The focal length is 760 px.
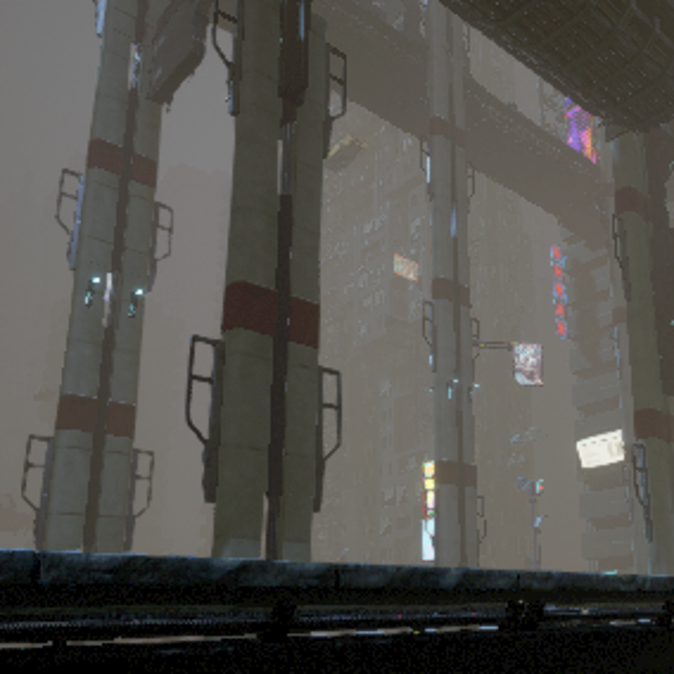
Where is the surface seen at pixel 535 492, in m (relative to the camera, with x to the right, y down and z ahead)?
(12.85, 10.13, 46.88)

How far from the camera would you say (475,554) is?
32872mm

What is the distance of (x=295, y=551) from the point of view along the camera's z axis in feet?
52.8

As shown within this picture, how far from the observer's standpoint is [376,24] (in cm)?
4156

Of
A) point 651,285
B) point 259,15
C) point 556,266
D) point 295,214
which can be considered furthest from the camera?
point 556,266

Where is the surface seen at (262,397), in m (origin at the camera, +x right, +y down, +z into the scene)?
(-1.43, 1.38, 16.74)

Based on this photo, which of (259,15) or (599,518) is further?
(599,518)

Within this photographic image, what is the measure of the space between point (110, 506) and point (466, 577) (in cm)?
2269

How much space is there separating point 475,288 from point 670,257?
52.1 m

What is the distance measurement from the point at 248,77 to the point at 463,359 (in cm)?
1983

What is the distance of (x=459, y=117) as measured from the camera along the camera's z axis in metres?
41.2

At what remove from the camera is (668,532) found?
2382cm

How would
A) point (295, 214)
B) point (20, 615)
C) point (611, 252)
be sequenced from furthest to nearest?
point (611, 252)
point (295, 214)
point (20, 615)

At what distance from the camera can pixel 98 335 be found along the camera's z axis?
2657cm

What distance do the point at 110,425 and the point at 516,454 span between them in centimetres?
5645

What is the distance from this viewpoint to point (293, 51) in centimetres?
1948

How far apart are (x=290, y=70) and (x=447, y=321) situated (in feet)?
61.8

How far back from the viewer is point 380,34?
41879 mm

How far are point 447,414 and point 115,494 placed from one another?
49.3ft

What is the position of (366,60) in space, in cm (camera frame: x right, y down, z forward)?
(205, -1440, 4291)

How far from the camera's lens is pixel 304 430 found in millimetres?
17090

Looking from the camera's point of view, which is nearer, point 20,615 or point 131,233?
point 20,615

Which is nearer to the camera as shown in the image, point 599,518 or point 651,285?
point 651,285
